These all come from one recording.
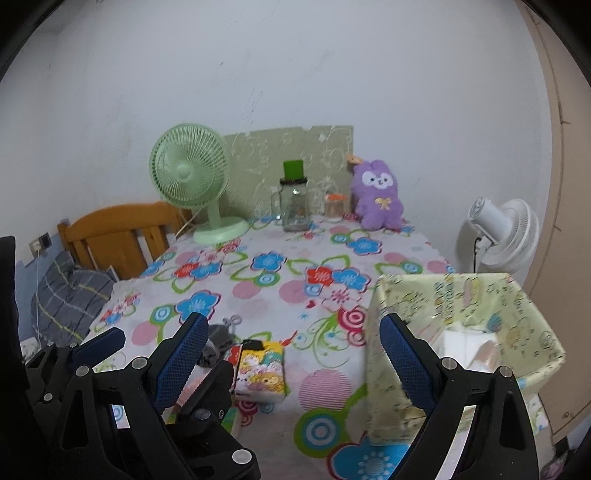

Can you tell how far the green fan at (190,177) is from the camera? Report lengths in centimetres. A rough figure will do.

Approximately 47 cm

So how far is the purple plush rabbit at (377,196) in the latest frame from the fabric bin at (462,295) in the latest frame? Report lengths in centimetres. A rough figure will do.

Approximately 41 cm

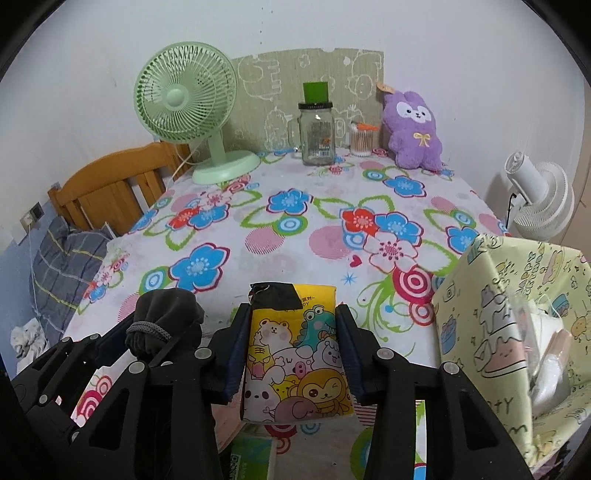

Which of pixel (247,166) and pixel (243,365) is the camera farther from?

Pixel (247,166)

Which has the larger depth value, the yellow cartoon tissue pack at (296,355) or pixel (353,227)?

Pixel (353,227)

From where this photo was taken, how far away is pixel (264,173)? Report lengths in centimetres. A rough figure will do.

Approximately 47 cm

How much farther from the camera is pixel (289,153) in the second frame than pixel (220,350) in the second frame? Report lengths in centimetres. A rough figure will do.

Approximately 48 cm

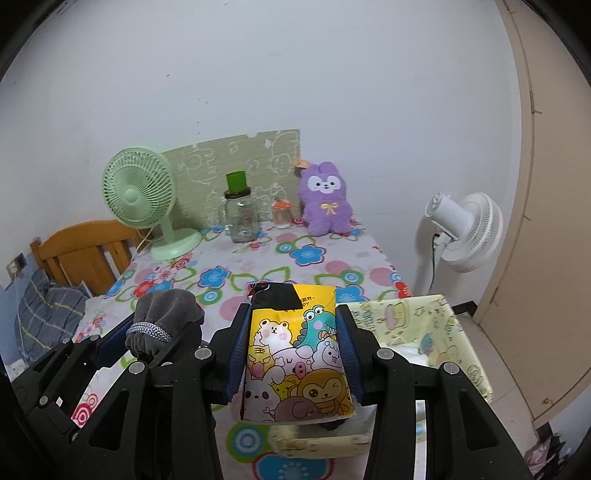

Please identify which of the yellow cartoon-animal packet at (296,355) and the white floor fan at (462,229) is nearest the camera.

The yellow cartoon-animal packet

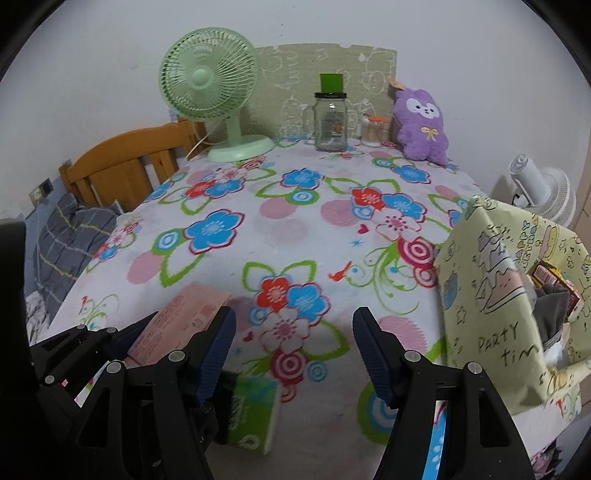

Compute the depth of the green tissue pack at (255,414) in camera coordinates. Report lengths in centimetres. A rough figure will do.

Approximately 11 cm

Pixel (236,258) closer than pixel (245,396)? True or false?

False

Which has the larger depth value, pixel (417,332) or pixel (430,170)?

Pixel (430,170)

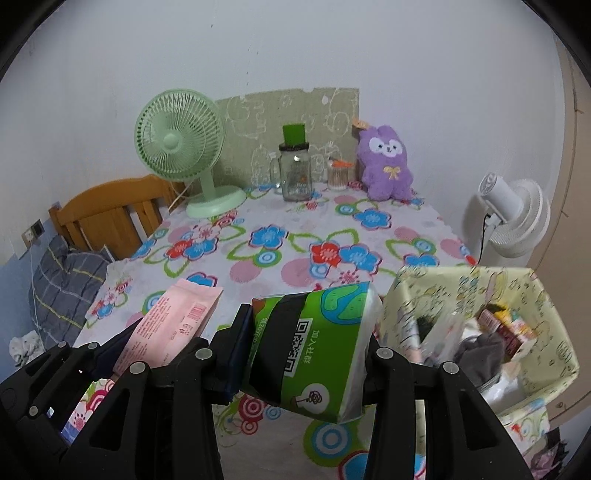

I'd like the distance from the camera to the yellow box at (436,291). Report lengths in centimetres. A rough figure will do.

Approximately 19 cm

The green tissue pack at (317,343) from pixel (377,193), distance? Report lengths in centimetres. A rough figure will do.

Approximately 52 cm

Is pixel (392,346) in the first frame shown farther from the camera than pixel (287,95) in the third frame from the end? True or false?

False

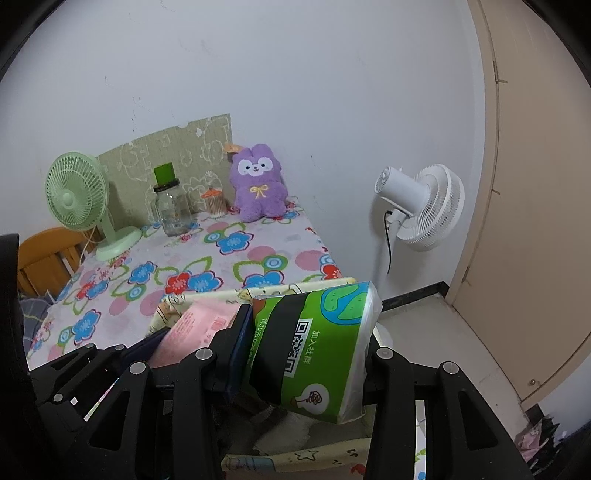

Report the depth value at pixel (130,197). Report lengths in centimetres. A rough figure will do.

Approximately 59 cm

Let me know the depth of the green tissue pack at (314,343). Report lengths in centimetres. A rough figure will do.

Approximately 7 cm

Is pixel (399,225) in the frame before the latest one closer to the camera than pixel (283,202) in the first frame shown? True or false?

True

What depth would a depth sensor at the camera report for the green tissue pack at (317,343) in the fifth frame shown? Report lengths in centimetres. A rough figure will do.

Approximately 7 cm

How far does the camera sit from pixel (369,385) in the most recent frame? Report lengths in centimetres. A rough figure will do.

Approximately 7 cm

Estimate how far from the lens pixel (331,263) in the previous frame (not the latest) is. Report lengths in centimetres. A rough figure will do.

Approximately 36 cm

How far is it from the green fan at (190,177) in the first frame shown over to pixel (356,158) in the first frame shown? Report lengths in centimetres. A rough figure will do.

Approximately 47 cm

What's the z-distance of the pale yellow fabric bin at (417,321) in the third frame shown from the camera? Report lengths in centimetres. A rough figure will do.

Approximately 25 cm

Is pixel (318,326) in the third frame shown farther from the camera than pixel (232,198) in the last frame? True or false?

False

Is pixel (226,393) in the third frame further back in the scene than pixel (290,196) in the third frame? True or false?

False

